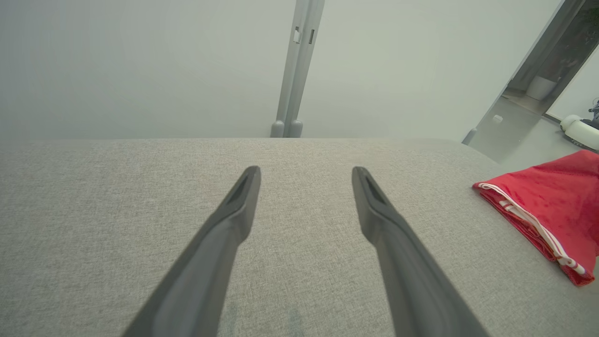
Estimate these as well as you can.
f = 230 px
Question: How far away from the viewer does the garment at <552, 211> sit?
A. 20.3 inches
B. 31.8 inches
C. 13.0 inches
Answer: C

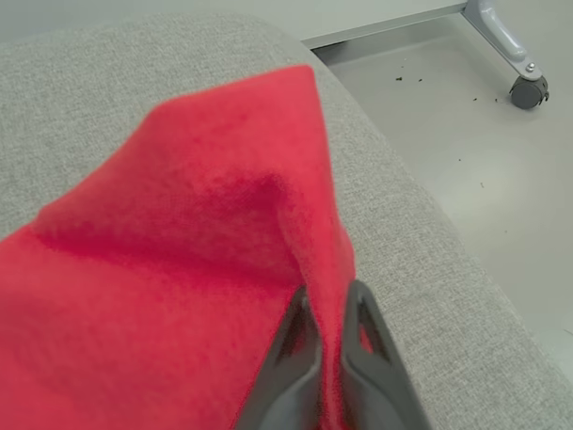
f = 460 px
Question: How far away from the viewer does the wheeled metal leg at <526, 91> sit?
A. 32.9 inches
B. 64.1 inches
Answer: A

